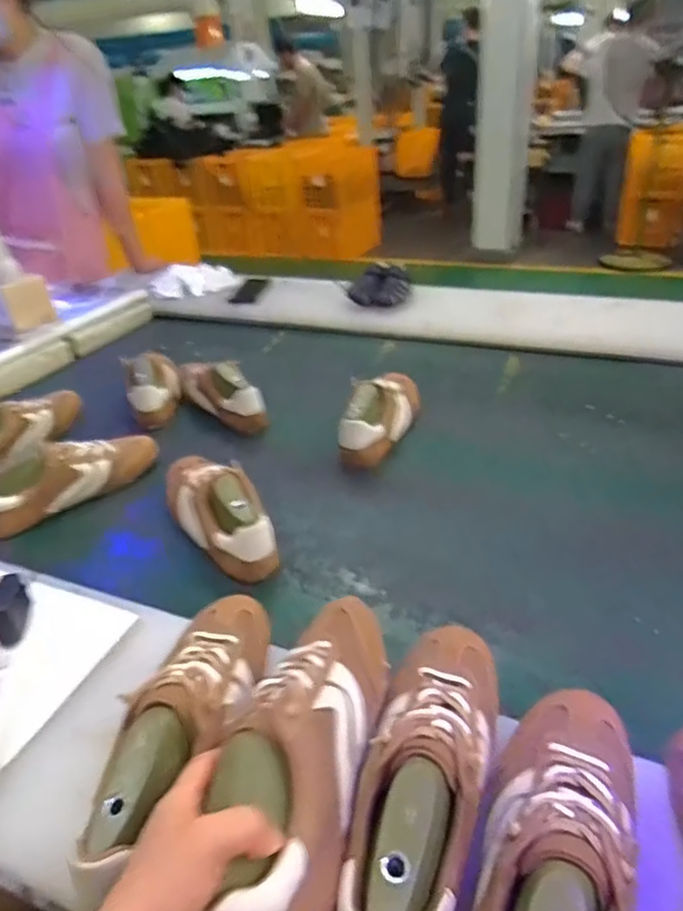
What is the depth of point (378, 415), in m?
0.95
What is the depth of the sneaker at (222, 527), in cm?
80.2
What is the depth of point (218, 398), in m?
1.06
